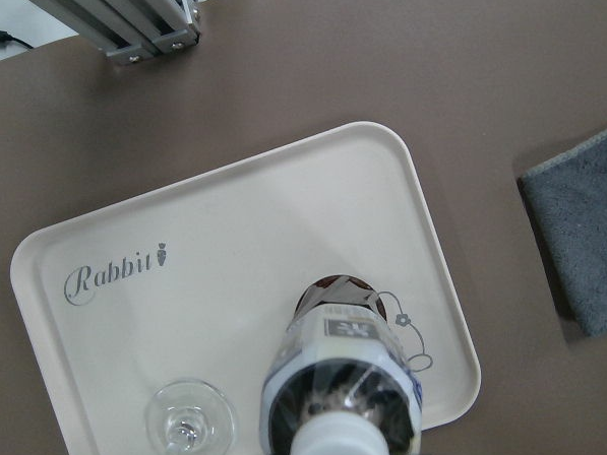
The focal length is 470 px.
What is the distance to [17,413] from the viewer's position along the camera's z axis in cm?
36.7

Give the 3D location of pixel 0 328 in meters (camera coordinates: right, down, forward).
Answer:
(-0.234, 0.078, 0.366)

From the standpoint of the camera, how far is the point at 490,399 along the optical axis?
0.338 metres

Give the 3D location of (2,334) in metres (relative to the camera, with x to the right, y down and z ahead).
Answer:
(-0.233, 0.083, 0.366)

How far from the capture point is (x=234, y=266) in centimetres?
34.8

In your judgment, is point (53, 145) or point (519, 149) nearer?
point (519, 149)

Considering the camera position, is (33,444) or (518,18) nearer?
(518,18)

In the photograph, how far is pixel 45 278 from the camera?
1.180ft

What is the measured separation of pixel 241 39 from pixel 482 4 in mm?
173

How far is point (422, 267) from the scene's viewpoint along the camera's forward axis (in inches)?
13.27

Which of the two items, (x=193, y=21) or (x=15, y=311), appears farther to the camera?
(x=15, y=311)

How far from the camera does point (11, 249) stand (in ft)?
1.190

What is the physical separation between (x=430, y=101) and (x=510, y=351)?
0.619ft

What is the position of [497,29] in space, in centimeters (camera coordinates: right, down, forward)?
(13.7, -13.9, 32.7)

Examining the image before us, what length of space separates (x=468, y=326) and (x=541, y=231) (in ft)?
0.278

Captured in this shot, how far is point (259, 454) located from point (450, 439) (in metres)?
0.141

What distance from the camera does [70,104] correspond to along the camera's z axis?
354 millimetres

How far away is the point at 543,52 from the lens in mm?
325

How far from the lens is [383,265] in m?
0.339

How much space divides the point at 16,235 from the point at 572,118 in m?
0.418

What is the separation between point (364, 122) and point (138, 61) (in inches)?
6.74
